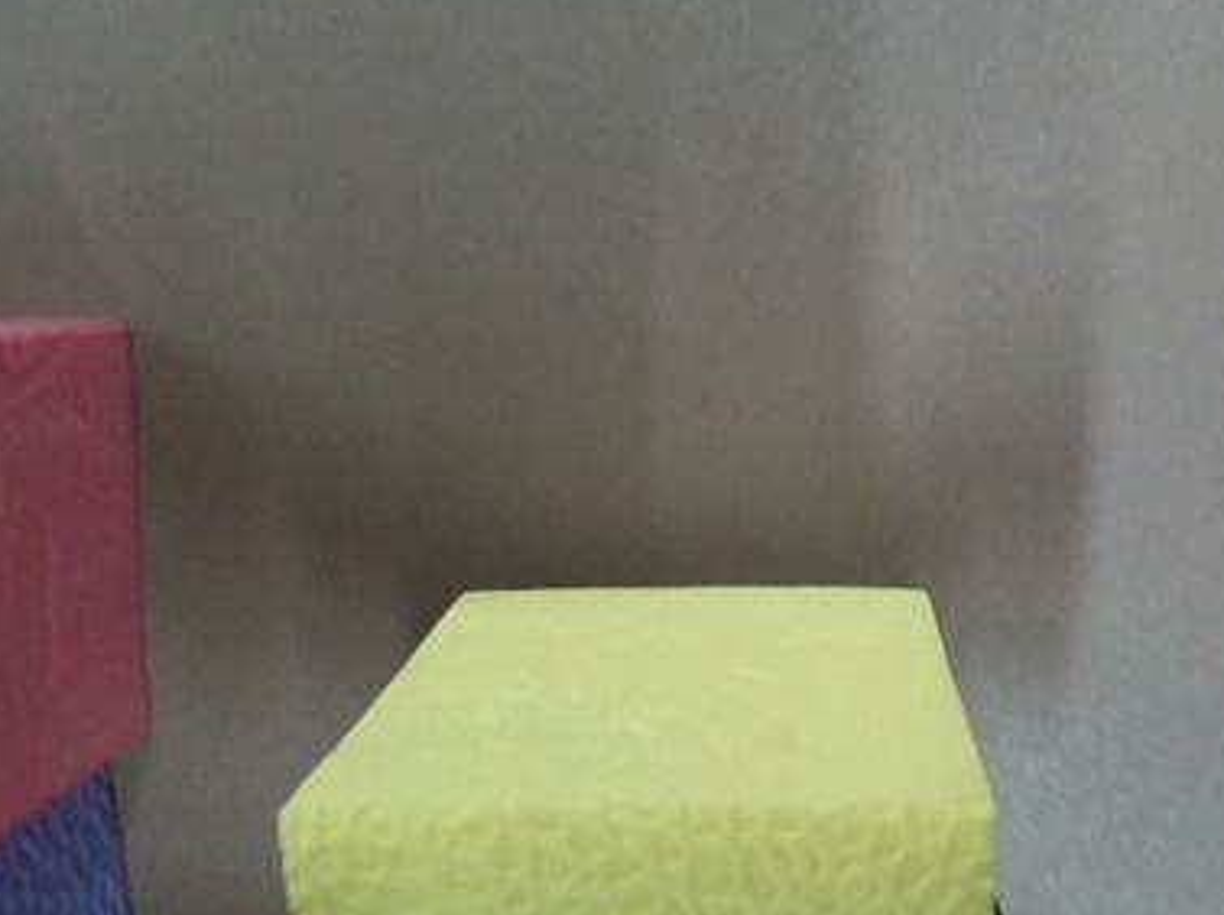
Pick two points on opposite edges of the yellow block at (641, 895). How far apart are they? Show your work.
Actual size ≈ 5.9 cm
Edges: (290, 895), (991, 895)
Size in the image = 991 - 290 = 701 px
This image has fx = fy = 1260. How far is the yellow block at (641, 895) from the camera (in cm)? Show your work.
Distance from the camera = focal length · actual size / size in the image = 1260 · 5.9 / 701 = 10.6 cm
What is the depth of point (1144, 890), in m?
0.179
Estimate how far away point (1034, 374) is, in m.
0.170
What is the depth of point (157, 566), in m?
0.178
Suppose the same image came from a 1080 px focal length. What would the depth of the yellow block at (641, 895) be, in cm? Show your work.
Distance from the camera = focal length · actual size / size in the image = 1080 · 5.9 / 701 = 9.1 cm
